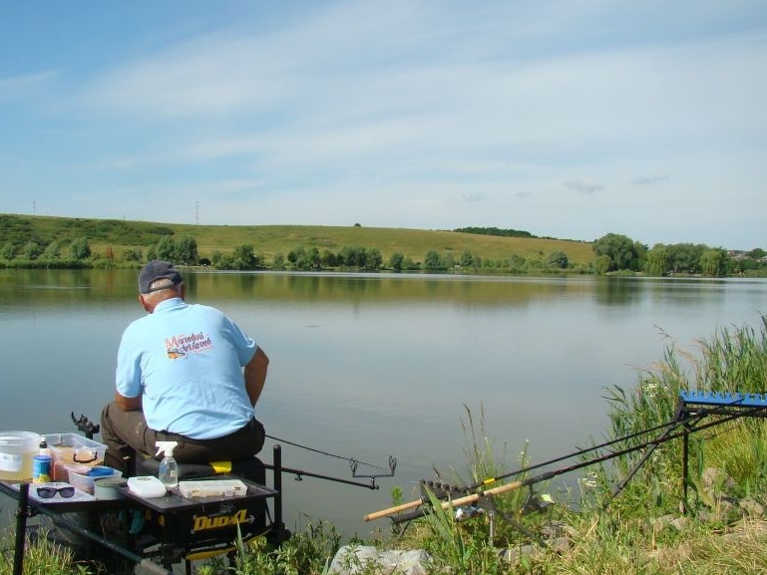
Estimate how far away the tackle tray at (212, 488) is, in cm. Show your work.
Edge pixels: (177, 488), (247, 488)
Real size ≈ 31.2 cm
Size in pixels = 247 - 177 = 70 px
Focal length ≈ 840 px
Distance = focal length · real size / size in pixels = 840 · 31.2 / 70 = 374.4 cm
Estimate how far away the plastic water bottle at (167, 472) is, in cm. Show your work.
Edge pixels: (168, 450), (168, 490)
Real size ≈ 18.2 cm
Size in pixels = 490 - 450 = 40 px
Distance = focal length · real size / size in pixels = 840 · 18.2 / 40 = 382.2 cm
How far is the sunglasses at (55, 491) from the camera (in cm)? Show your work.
Edge pixels: (36, 492), (75, 492)
Real size ≈ 16.3 cm
Size in pixels = 75 - 36 = 39 px
Distance = focal length · real size / size in pixels = 840 · 16.3 / 39 = 351.1 cm
